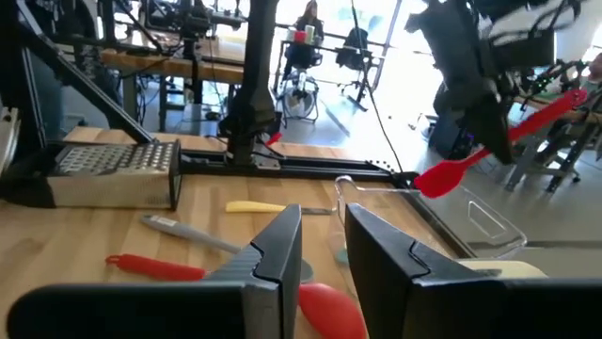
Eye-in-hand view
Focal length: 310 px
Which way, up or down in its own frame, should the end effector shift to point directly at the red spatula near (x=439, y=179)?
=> down
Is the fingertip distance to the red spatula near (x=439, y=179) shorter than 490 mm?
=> yep
